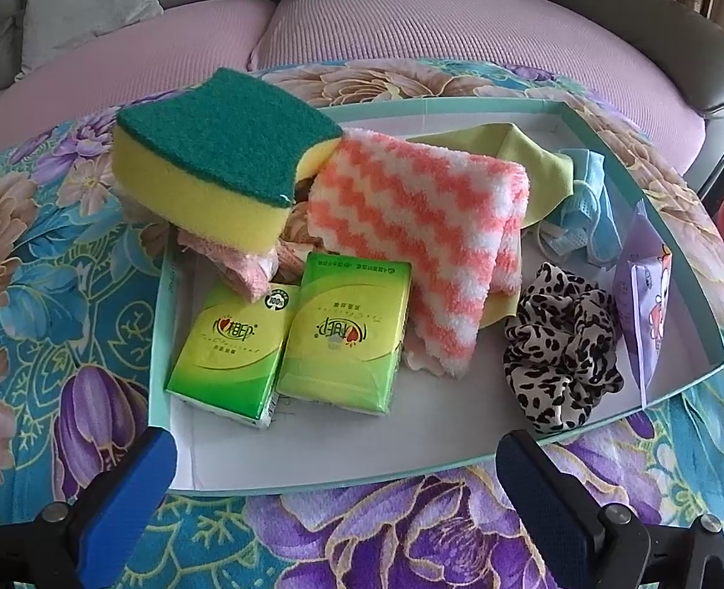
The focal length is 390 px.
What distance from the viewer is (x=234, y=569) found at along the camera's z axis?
126mm

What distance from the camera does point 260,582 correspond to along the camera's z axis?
124 mm

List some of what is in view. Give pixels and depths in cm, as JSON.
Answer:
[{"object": "mauve seat cover", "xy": [389, 19], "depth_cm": 44.5}, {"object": "crumpled pink cloth", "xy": [245, 267], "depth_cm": 14.3}, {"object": "light blue face mask", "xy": [587, 208], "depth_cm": 18.6}, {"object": "lilac cartoon-printed packet", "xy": [644, 289], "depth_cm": 12.4}, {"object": "folded orange-and-white zigzag fleece towel", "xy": [427, 226], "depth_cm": 15.9}, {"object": "leopard-print scrunchie", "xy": [562, 346], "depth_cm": 14.5}]

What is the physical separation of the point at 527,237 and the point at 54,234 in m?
0.34

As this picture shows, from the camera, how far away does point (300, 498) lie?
14.7cm

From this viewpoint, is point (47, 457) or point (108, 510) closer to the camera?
point (108, 510)

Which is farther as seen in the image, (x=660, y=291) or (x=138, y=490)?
(x=660, y=291)

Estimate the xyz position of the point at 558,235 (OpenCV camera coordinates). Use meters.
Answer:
(0.110, -0.034, 0.196)

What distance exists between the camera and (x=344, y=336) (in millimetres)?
154

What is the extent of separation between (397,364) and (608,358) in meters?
0.09

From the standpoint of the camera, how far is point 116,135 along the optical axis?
11.1 centimetres

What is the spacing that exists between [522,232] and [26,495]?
12.78 inches

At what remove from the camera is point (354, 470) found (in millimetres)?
153

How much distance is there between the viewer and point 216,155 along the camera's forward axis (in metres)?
0.12

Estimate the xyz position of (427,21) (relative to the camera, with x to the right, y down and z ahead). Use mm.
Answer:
(100, -389, 443)

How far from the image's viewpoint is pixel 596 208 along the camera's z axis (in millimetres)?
185

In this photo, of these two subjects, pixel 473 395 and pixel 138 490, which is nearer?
pixel 138 490

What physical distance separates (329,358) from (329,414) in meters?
0.03
